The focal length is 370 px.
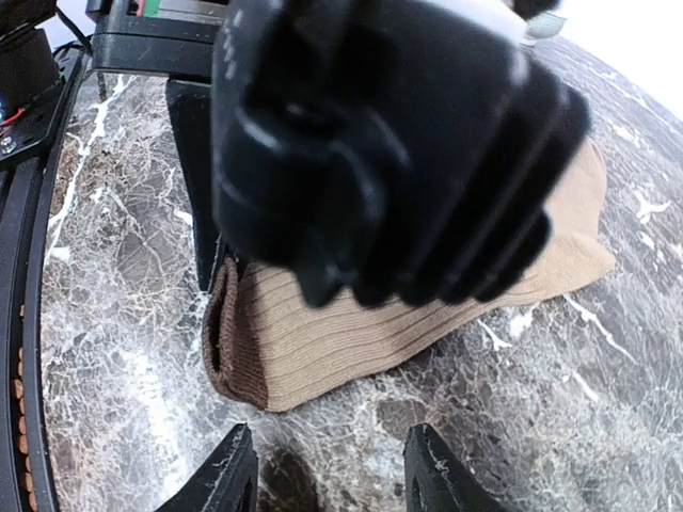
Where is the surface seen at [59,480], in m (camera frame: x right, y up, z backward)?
(-0.098, -0.080, -0.089)

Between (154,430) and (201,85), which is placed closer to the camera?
(201,85)

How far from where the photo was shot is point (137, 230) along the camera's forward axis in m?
0.159

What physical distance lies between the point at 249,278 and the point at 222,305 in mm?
27

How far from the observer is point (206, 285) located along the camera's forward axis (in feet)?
0.423

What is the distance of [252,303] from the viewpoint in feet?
0.441

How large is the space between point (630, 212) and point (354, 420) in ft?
0.741

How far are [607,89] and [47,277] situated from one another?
1.846ft

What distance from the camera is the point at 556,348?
132 millimetres

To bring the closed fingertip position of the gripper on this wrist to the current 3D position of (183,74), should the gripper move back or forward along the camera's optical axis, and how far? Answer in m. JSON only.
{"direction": "back", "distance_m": 0.018}

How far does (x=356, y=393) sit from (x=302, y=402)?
19 millimetres

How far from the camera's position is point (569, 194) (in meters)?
0.185

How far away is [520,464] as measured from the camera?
104mm

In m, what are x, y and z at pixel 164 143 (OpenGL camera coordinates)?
(-0.102, 0.070, -0.202)

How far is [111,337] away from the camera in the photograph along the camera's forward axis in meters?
0.125

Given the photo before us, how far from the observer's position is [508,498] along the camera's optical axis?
0.097 metres

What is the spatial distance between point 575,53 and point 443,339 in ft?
1.770

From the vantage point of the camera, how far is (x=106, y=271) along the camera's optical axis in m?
0.144

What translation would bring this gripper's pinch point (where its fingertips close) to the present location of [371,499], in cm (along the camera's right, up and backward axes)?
(1.2, -2.5, -0.4)

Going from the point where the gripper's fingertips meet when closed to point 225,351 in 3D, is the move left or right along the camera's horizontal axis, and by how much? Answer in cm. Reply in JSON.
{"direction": "left", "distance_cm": 3.2}

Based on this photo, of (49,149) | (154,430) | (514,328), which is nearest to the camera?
(154,430)

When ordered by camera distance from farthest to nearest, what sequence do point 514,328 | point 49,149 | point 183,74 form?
point 49,149, point 514,328, point 183,74

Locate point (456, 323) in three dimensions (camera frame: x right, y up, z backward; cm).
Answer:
(4.9, -2.6, -13.6)

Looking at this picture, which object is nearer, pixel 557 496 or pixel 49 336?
pixel 557 496

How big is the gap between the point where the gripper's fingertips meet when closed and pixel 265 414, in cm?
3.0

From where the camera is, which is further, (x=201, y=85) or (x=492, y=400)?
(x=492, y=400)

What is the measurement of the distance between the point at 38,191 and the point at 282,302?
180 millimetres
